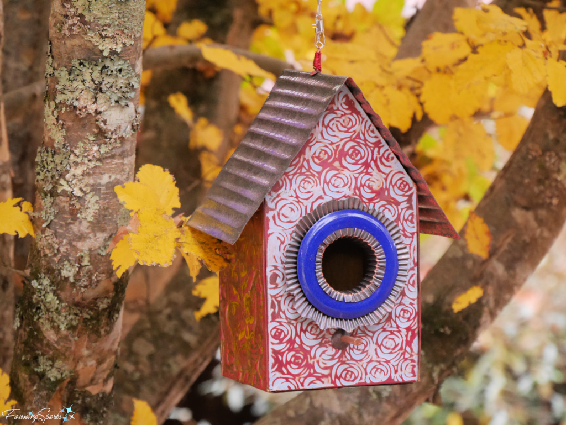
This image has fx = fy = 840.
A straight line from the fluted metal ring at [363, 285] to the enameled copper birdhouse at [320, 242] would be 5.2 centimeters long.
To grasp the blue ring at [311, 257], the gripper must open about 7.6 centimeters.
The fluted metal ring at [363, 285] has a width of 9.2 centimeters.
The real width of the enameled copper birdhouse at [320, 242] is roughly 18.7 centimeters.
